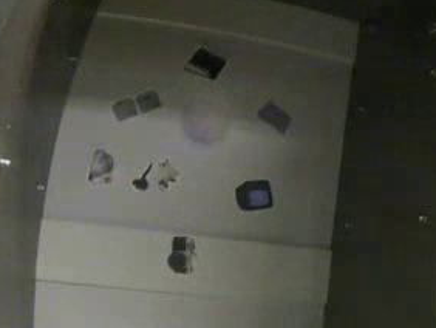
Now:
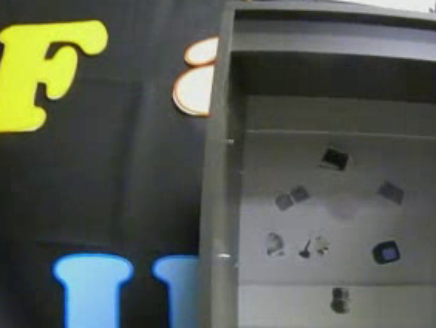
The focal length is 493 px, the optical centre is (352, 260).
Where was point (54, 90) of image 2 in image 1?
out of view
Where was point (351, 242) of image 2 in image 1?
[209, 175]
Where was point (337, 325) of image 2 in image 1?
[174, 289]
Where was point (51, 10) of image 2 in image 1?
out of view
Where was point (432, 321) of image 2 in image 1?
[303, 296]
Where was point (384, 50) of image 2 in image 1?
out of view
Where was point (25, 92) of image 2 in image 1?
out of view
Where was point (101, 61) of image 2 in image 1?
out of view
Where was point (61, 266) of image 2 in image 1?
out of view
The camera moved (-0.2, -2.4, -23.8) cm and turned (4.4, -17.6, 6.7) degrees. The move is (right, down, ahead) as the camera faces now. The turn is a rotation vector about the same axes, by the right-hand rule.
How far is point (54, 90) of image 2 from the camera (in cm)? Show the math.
In image 1: out of view, so can't triangulate
Depth ≈ 85.6 cm
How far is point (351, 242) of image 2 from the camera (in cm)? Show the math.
In image 1: (209, 175)
Lens distortion: too large to triangulate
Depth ≈ 83.4 cm
